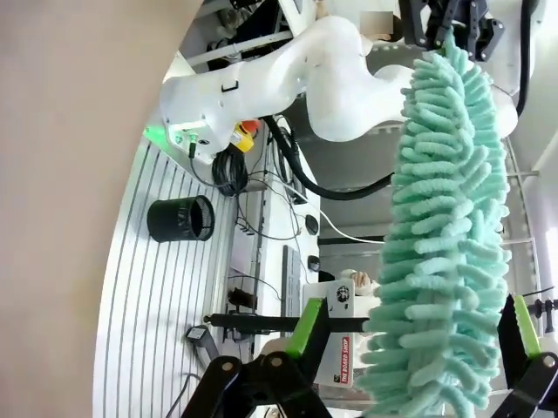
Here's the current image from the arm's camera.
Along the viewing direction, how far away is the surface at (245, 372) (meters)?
0.097 meters
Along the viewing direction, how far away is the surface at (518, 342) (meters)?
0.095 meters
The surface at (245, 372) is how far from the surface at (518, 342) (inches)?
4.2 inches
